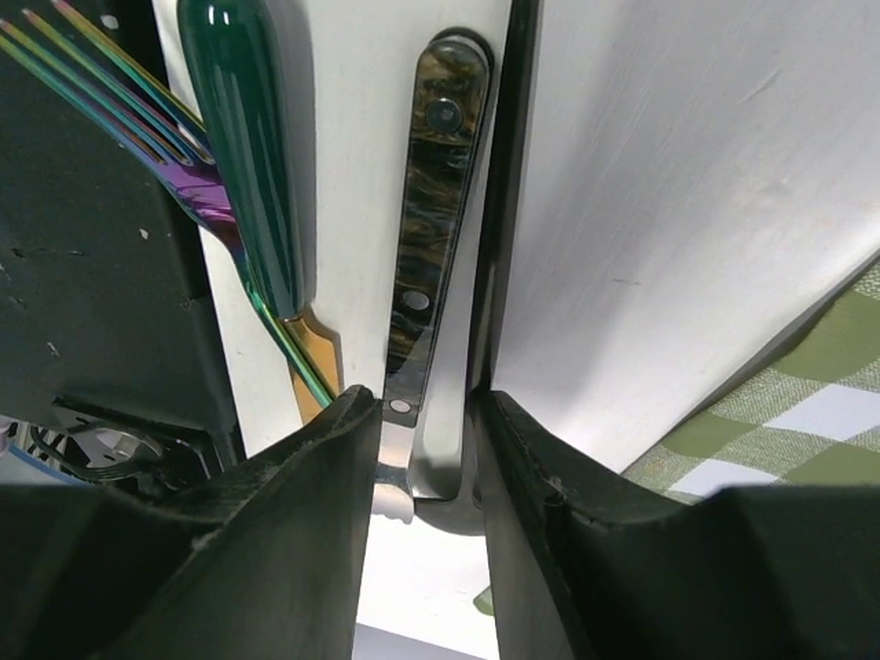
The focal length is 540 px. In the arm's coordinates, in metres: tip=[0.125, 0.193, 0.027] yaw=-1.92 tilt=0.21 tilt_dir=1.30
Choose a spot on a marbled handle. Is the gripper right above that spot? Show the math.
Marbled handle: at (437, 193)
Going straight down, the gripper lands at: (430, 382)
Error right in the picture ≈ 0.001 m
Error up in the picture ≈ 0.062 m
Picture right, in the arm's axes = (cos(yaw), sin(yaw)) = (cos(-1.92), sin(-1.92)) = (-0.342, -0.940)
Picture up, in the arm's axes = (-sin(yaw), cos(yaw)) = (0.940, -0.342)
Move = error right × picture right + error up × picture up = 0.001 × (-0.342, -0.940) + 0.062 × (0.940, -0.342) = (0.058, -0.022) m
New position = tip + move = (0.125, 0.193) + (0.058, -0.022) = (0.183, 0.171) m
Distance to move = √(0.058² + (-0.022)²) = 0.062 m
Lined up (within 0.02 m)? 0.062 ≥ 0.02, so no
